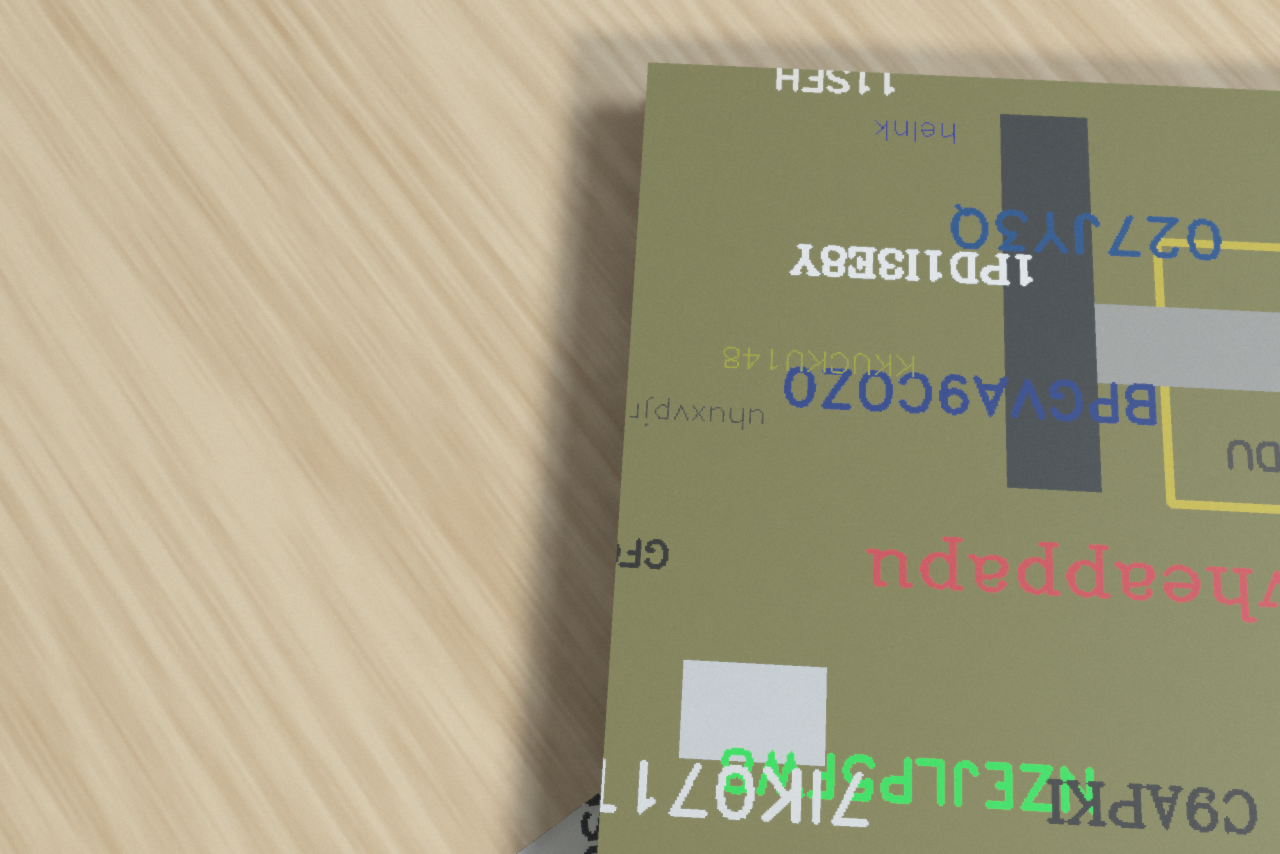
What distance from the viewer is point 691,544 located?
0.895 ft

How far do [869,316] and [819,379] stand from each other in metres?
0.014

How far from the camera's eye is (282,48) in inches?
12.58

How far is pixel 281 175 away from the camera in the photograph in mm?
310

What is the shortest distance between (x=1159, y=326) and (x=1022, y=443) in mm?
32

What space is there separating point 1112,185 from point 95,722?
0.629 feet

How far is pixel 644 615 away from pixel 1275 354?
0.113 meters

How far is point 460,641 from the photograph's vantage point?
280 millimetres

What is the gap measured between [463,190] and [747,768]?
0.116 m

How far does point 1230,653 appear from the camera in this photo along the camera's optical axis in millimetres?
266

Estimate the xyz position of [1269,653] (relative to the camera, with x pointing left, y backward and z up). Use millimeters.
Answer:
(-98, -266, -35)

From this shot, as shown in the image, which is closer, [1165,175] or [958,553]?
[958,553]

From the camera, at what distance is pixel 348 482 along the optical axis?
290 millimetres

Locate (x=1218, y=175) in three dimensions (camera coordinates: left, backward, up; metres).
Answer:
(-0.100, -0.295, 0.043)

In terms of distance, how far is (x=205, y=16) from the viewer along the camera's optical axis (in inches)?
12.68

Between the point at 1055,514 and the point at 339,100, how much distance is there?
14.8 cm

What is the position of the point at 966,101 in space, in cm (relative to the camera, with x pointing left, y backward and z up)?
(-5.7, -30.1, 5.7)

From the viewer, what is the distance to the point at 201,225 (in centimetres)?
30.7

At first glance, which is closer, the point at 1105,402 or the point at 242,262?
the point at 1105,402

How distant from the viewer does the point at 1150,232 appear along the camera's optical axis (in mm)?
292
